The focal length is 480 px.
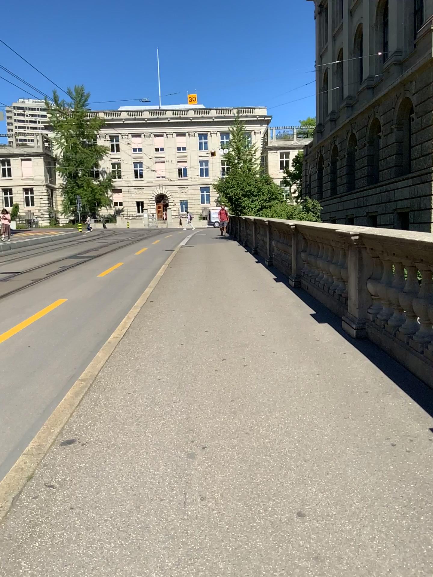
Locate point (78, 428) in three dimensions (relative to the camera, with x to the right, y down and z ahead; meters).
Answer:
(-0.88, 0.90, 3.07)

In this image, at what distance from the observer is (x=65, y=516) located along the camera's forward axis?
7.31 feet

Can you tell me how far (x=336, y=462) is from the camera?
252 centimetres

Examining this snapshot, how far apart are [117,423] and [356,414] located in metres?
1.53

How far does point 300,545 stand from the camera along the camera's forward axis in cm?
194

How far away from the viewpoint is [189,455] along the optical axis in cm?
270

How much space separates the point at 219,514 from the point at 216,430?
2.74ft

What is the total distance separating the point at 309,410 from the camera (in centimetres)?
315

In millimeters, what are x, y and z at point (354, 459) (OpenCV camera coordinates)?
(718, 909, 2527)

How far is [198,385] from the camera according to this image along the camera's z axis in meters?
3.63

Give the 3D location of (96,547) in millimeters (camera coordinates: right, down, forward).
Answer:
(-502, 1087, 2004)

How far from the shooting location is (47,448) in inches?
113

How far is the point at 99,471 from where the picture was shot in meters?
2.59

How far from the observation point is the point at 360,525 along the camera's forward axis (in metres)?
2.03

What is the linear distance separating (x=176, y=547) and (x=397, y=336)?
268 centimetres
